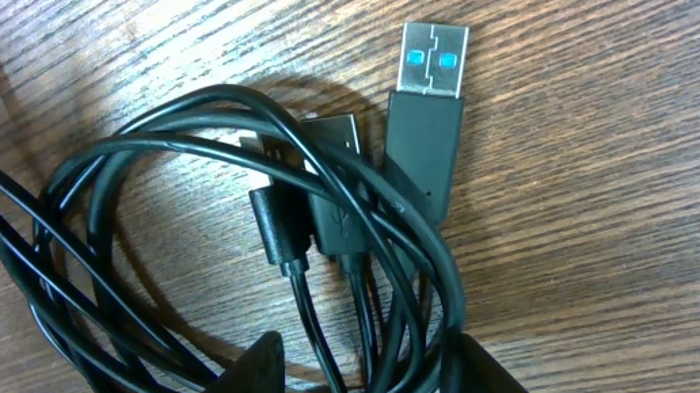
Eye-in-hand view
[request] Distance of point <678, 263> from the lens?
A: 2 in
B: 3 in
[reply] B
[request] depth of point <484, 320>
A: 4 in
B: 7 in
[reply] A
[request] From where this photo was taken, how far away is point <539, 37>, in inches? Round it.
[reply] 3 in
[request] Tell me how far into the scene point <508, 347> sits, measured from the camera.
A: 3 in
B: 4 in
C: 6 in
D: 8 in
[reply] B
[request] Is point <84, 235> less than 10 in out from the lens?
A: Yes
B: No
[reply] A
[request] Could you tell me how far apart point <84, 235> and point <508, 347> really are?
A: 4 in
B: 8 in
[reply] A
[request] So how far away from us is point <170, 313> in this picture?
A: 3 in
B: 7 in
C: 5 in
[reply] C
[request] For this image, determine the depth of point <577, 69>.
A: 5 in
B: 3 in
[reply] B
